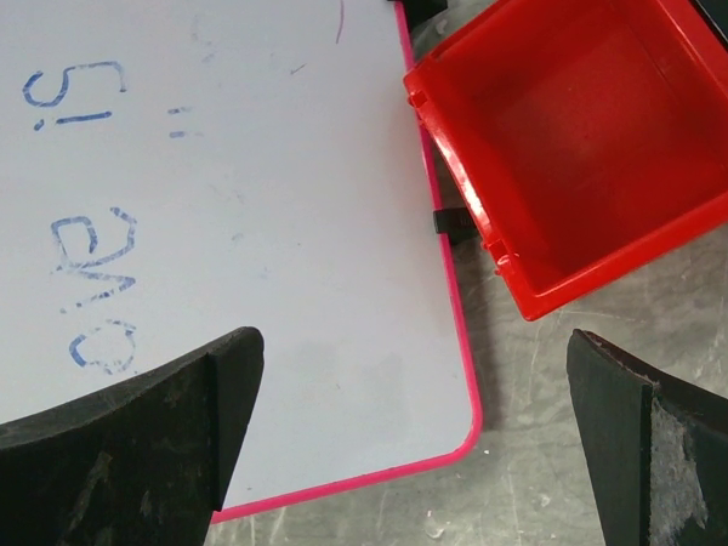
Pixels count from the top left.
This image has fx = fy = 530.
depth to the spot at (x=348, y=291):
29 centimeters
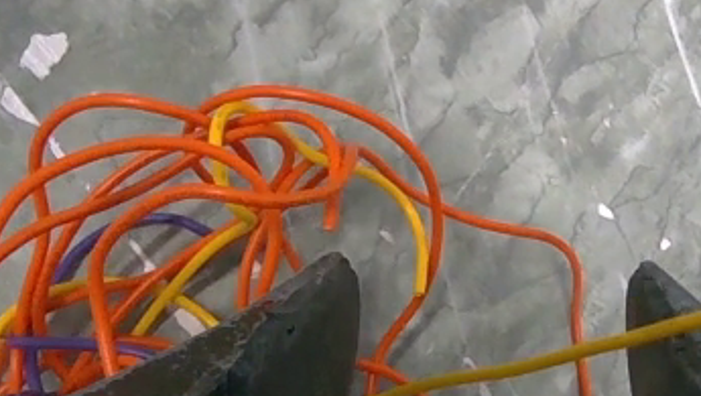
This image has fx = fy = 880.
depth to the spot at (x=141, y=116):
17 centimeters
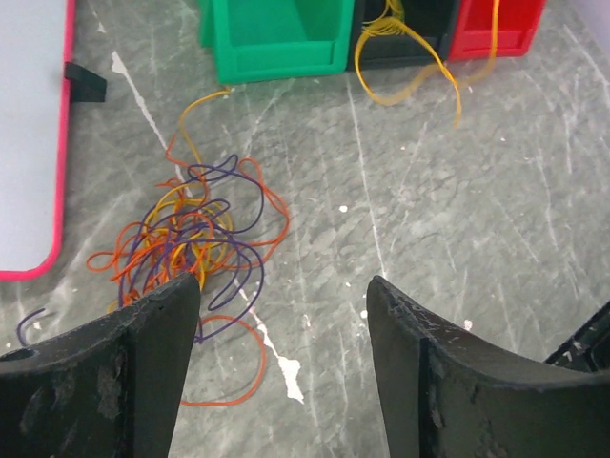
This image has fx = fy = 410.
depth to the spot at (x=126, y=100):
34 centimeters
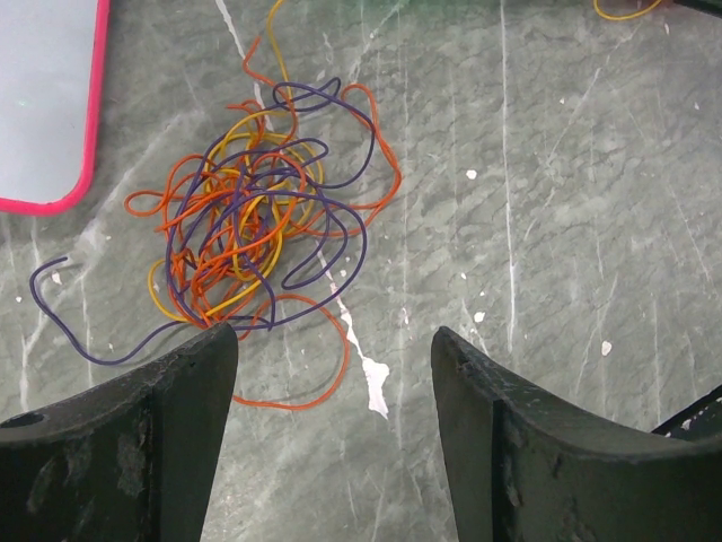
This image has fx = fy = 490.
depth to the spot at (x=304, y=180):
28 centimeters
